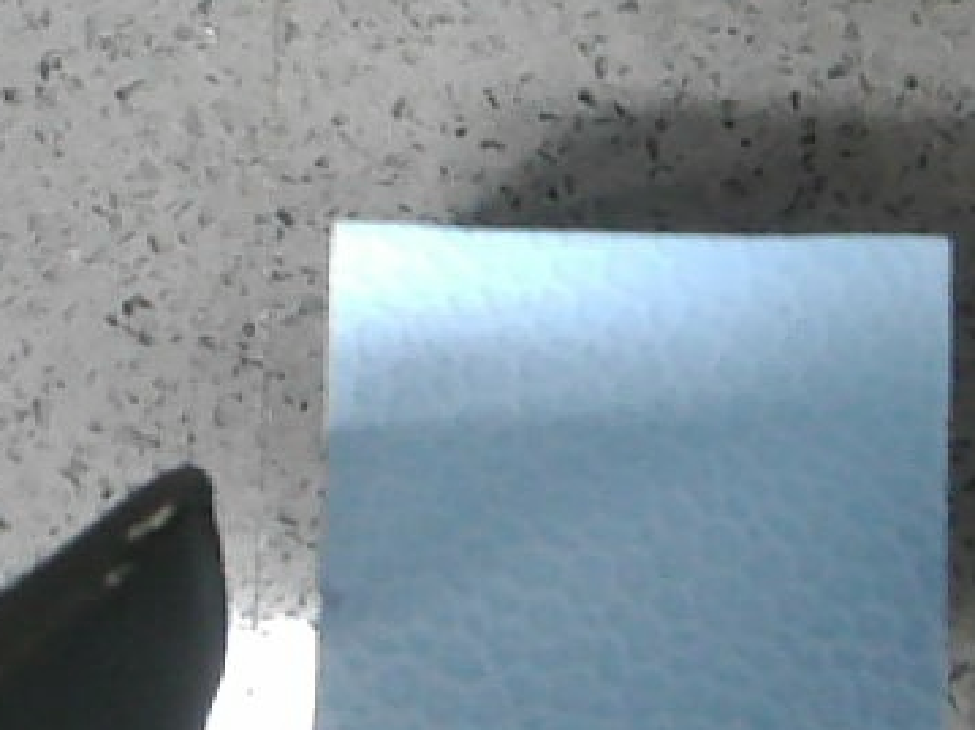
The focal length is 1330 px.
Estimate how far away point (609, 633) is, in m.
0.126
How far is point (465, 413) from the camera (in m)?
0.127
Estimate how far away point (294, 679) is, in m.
0.183
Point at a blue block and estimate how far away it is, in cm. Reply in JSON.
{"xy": [636, 563], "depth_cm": 12.7}
